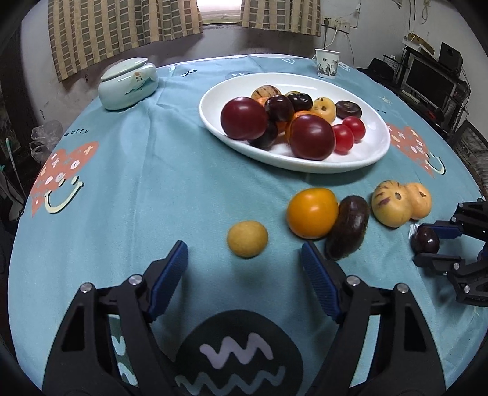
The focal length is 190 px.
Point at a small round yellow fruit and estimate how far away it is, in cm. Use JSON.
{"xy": [246, 237], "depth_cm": 11.5}
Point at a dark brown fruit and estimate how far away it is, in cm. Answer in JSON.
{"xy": [346, 235], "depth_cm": 10.3}
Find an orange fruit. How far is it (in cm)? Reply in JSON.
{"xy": [312, 212], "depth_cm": 11.5}
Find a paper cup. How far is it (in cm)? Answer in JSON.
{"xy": [328, 59], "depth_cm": 36.3}
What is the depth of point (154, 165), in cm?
17.9
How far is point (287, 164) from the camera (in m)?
0.147
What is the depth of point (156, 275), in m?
0.076
